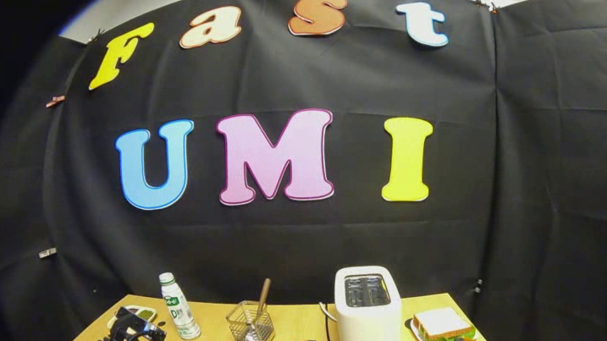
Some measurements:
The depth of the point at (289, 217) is 87.5 cm.
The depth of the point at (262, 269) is 87.2 cm.
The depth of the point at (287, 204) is 87.6 cm.
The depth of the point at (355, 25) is 91.0 cm.
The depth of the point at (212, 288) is 87.7 cm.
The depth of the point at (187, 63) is 90.8 cm.
